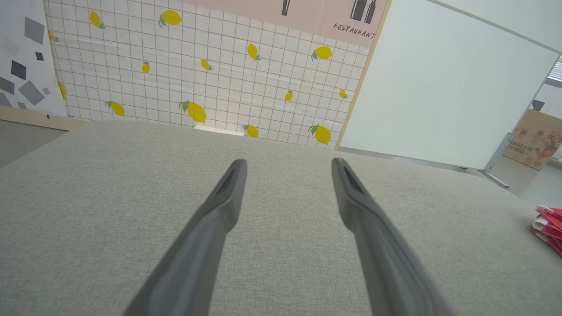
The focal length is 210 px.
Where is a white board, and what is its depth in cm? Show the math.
Position in the image: (455, 76)
Edges: (427, 159), (478, 20)
Size in the image = √((478 - 427)² + (159 - 20)²) = 148 px
Actual size ≈ 75.0 cm
Distance from the camera = focal length × actual size / size in the image = 210 × 75.0 / 148 = 106.4 cm
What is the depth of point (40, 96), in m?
0.859
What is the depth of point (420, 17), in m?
0.926
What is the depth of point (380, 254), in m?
0.063
